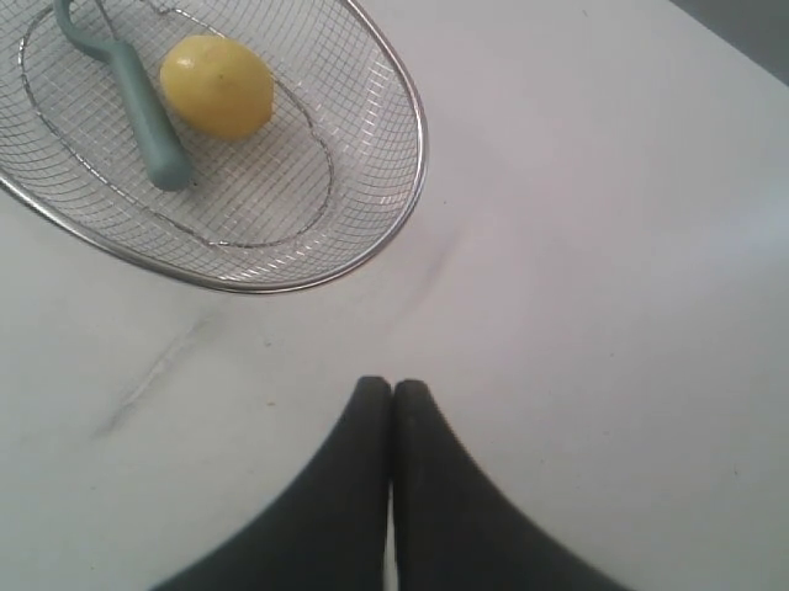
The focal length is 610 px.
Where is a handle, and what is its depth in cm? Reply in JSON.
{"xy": [165, 159], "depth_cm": 35.2}
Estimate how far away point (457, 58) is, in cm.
46.3
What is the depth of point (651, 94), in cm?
49.6
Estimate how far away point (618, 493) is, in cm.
37.8
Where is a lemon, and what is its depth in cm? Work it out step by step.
Pixel: (217, 85)
Opposite edges: (162, 87), (273, 87)
Size in the image = 273 - 162 = 111 px
Physical size: about 6.3 cm
Distance from the camera = focal length * physical size / size in the image = 610 * 6.3 / 111 = 34.6 cm
